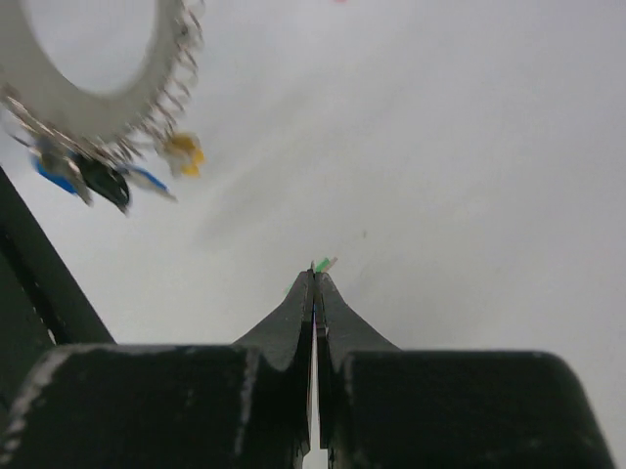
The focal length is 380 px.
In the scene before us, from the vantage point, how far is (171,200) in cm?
40.3

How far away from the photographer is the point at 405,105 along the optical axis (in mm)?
445

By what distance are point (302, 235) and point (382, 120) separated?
0.166 meters

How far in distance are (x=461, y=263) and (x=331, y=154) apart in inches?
7.03

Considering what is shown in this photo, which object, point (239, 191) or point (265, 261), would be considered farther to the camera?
point (239, 191)

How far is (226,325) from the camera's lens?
36.2 cm

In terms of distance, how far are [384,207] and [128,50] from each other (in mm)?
370

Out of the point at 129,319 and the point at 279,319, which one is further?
the point at 129,319

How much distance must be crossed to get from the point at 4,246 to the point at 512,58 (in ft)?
2.016

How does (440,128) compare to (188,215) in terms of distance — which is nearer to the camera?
(188,215)

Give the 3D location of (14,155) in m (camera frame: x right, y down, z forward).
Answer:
(-0.338, -0.090, 0.421)

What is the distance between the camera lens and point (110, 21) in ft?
1.585

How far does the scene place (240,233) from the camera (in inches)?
15.42

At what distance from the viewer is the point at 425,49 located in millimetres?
472

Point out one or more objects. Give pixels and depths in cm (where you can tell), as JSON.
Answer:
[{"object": "green-tagged key", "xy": [324, 263], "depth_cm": 38.2}, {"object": "keyring", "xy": [108, 122]}]

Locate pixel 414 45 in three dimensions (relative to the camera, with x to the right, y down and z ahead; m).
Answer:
(0.121, -0.239, 0.474)

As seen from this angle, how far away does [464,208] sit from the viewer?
15.81 inches

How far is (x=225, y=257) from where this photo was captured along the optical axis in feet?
1.258
